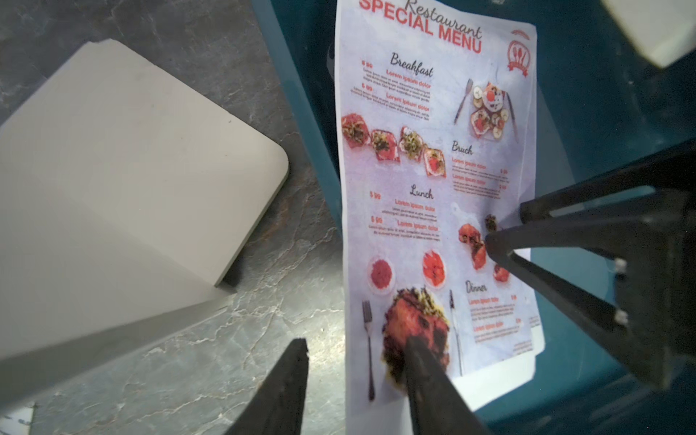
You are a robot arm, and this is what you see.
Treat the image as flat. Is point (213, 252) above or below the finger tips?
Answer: above
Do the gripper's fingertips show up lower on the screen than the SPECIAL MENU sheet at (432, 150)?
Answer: yes
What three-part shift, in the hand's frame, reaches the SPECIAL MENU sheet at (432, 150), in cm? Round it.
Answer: right by 5 cm, up by 5 cm and forward by 9 cm
